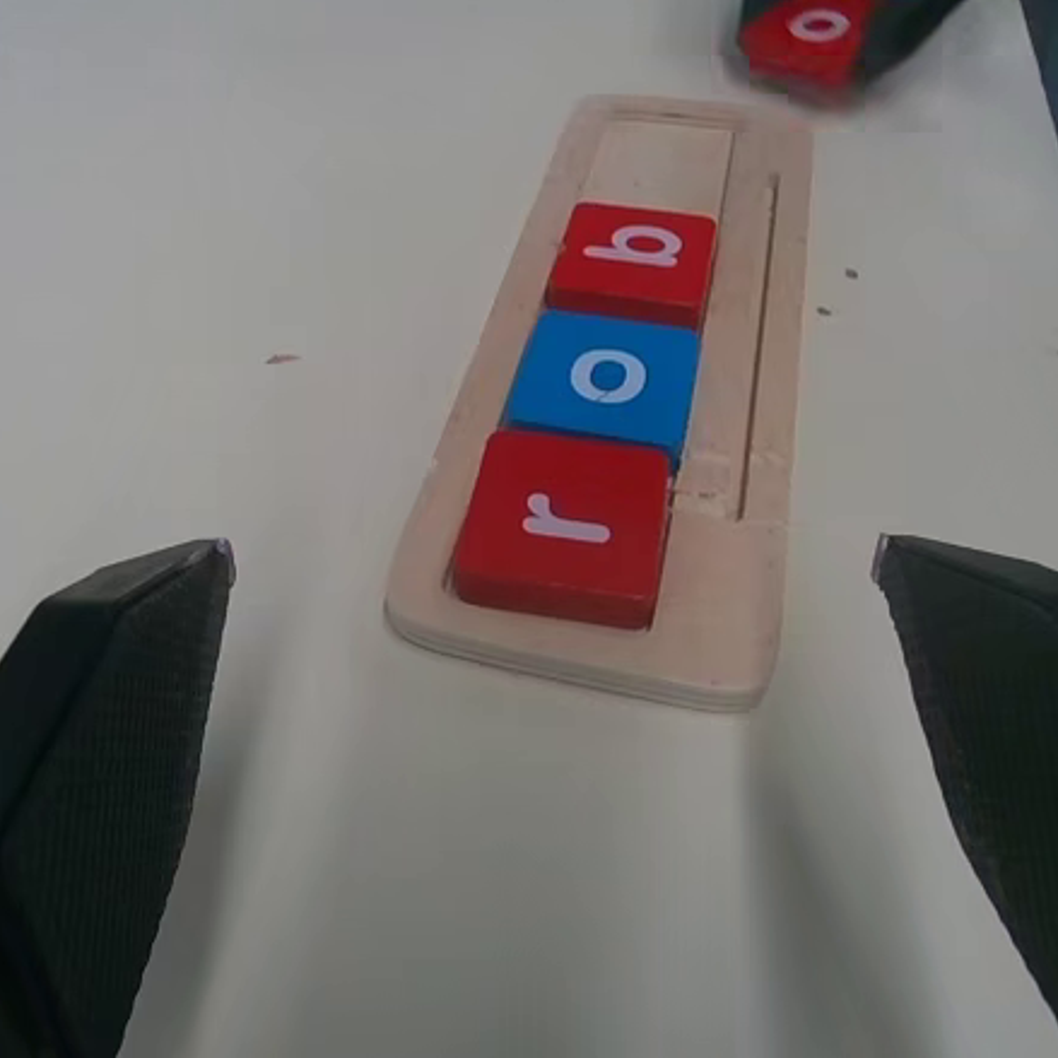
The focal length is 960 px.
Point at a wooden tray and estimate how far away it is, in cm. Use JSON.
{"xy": [729, 165], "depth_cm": 24.3}
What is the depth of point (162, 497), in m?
0.184
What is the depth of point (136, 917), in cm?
7.5
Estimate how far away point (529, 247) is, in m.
0.225
